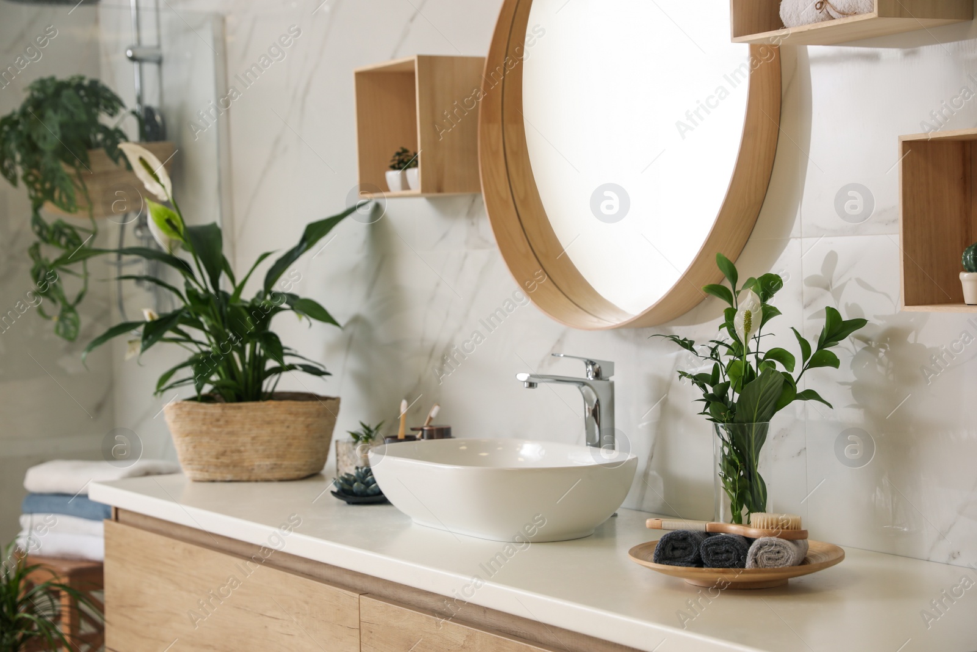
Operator: The glass vase is how far from the camera?
Robot: around 7.0 feet
Operator: Work out how far the wicker basket planter is from the camera's viewpoint.
Robot: around 9.4 feet
Operator: How far is point x=292, y=2 from where the picture was taken?
Robot: around 10.5 feet
Operator: Please estimate how far the glass vase near x=740, y=471 lies from point x=237, y=392.
Robot: around 3.8 feet
